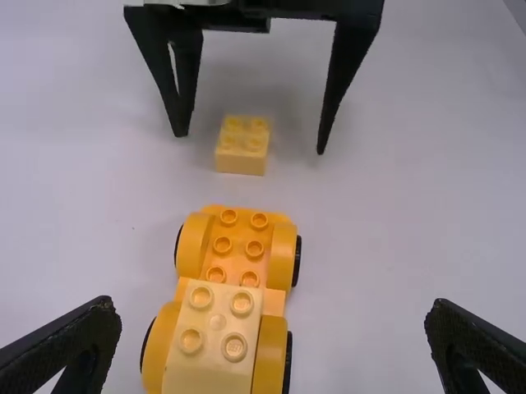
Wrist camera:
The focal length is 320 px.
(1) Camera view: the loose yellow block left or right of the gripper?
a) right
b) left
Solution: b
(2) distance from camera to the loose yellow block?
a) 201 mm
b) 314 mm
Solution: a
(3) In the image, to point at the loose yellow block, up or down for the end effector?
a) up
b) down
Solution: a
